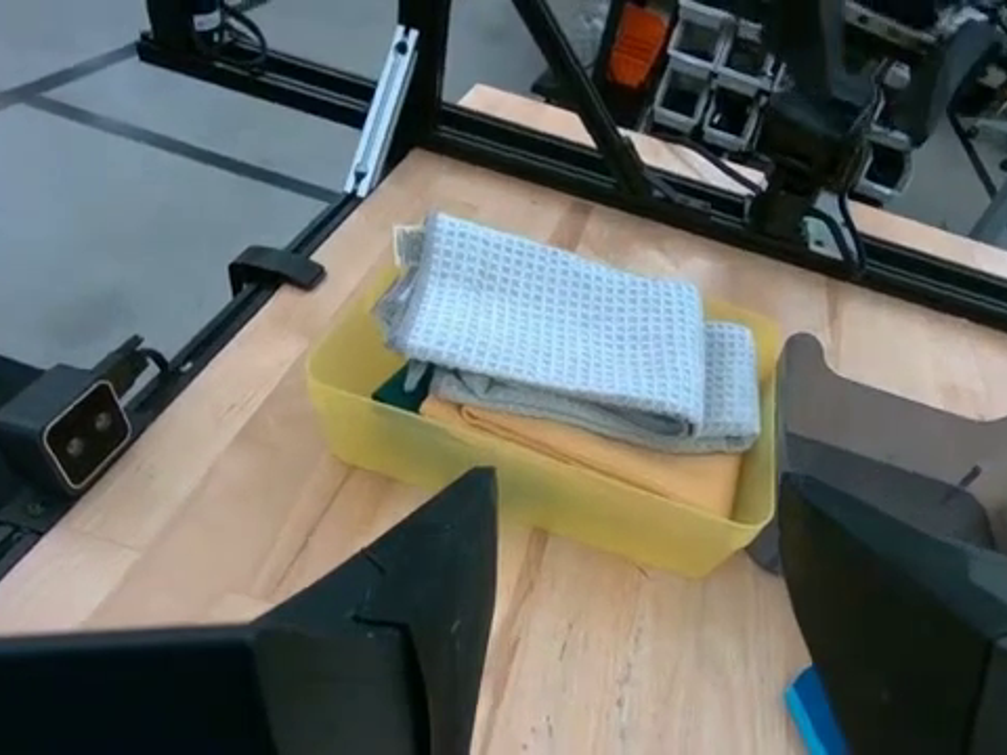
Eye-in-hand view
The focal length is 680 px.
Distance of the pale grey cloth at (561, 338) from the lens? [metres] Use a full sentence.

The estimated depth of the pale grey cloth at (561, 338) from the camera is 0.396 metres.

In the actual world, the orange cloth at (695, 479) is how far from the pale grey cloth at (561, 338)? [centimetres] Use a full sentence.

Measured point to point, the orange cloth at (695, 479) and the pale grey cloth at (561, 338) are 11.2 centimetres apart.

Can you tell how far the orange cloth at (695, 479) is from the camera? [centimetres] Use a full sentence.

From where the picture was taken, the orange cloth at (695, 479) is about 38.8 centimetres away.

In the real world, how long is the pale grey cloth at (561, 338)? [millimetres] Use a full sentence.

Along its longest axis, the pale grey cloth at (561, 338) measures 223 millimetres.

